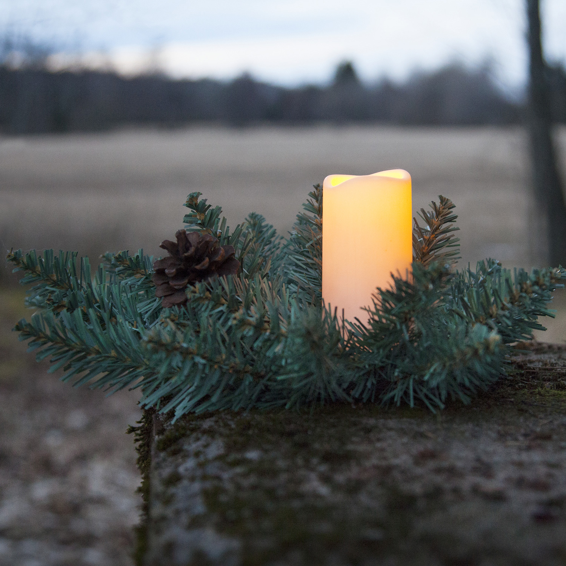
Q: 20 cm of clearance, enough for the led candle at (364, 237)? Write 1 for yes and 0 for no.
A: 1
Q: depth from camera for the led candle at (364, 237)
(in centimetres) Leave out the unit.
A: 64.1
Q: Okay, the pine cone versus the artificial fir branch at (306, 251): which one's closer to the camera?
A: pine cone
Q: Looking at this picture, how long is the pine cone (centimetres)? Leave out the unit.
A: 6.9
